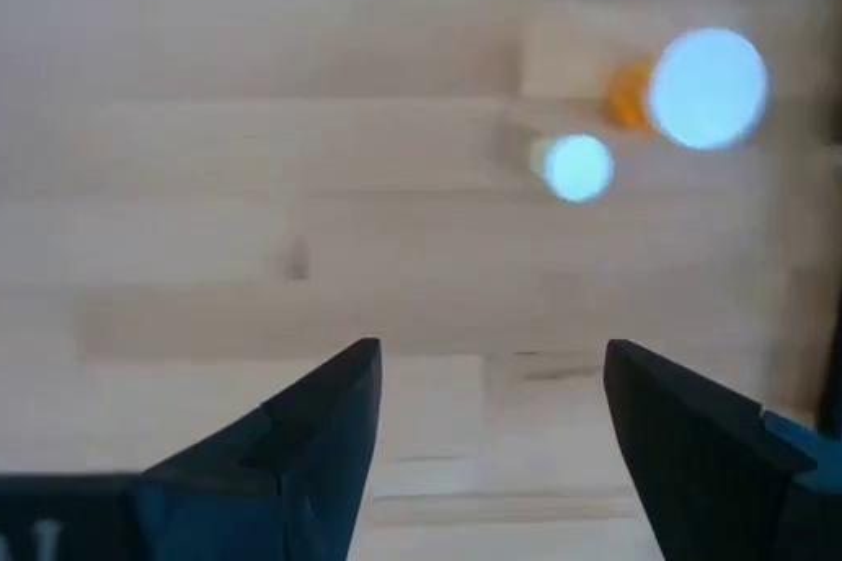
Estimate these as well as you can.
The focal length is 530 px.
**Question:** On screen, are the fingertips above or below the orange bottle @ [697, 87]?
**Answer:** below

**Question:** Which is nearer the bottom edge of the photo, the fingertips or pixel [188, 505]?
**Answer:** pixel [188, 505]

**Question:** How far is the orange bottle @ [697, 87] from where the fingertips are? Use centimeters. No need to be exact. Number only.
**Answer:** 15

